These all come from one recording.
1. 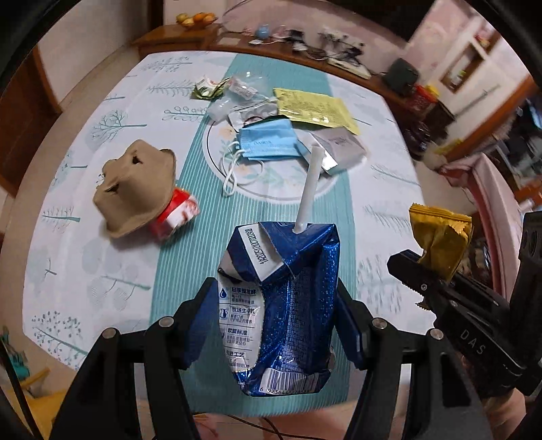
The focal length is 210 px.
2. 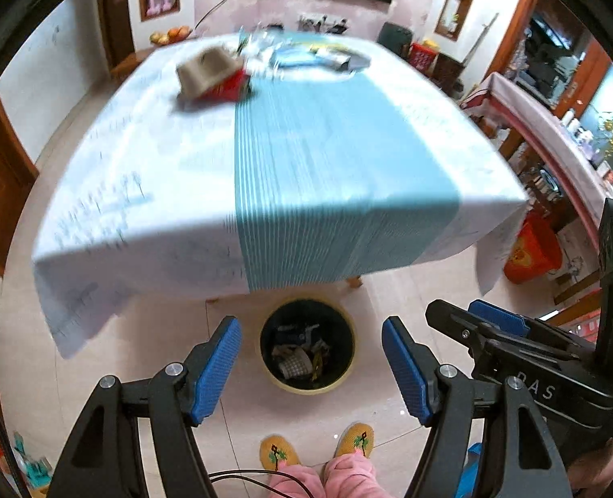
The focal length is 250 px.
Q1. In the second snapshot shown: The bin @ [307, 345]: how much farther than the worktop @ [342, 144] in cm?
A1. 45 centimetres behind.

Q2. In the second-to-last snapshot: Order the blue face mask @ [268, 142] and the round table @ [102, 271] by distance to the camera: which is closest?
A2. the round table

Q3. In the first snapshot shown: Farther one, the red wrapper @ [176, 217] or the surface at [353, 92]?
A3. The surface at [353, 92] sits farther back.

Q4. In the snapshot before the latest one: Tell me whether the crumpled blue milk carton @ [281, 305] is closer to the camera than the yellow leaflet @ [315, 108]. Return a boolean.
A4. True

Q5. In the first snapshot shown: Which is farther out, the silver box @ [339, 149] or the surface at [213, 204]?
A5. The more distant is the silver box @ [339, 149].

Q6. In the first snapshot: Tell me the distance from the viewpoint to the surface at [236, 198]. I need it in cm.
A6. Depth: 24 centimetres.

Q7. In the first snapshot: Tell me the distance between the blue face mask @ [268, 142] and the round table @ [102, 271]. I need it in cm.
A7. About 26 centimetres.

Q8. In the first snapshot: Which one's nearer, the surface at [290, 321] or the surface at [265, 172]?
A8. The surface at [290, 321] is in front.

